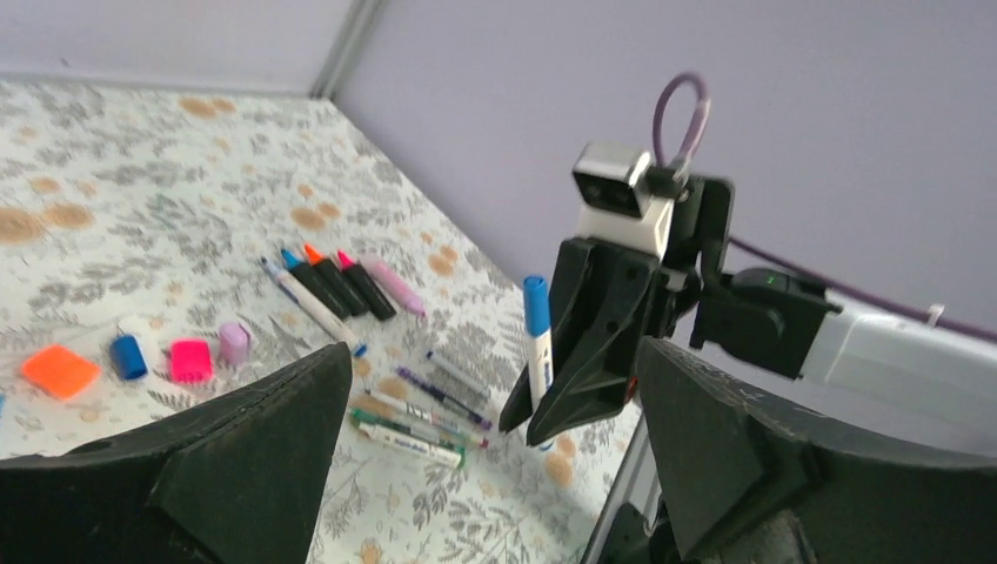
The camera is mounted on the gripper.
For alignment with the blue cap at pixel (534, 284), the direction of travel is right.
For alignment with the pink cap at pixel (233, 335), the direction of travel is left.
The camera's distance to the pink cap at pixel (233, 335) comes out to 38 cm.
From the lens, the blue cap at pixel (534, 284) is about 24 cm away.
